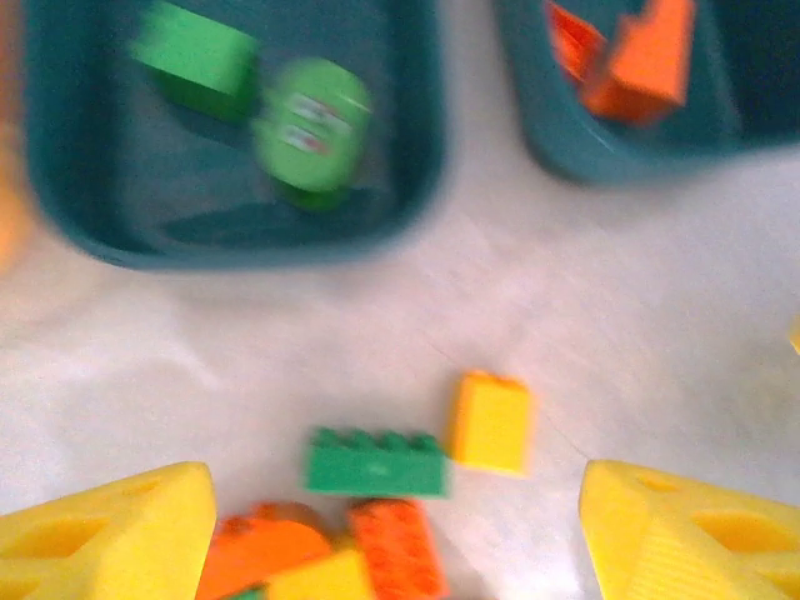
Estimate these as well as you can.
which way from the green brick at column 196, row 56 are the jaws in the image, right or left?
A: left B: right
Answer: B
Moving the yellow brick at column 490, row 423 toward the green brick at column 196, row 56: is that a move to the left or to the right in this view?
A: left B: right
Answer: A
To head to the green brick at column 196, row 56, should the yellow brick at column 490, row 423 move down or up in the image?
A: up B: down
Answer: A
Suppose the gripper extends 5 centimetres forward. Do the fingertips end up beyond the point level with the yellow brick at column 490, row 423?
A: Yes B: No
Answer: B
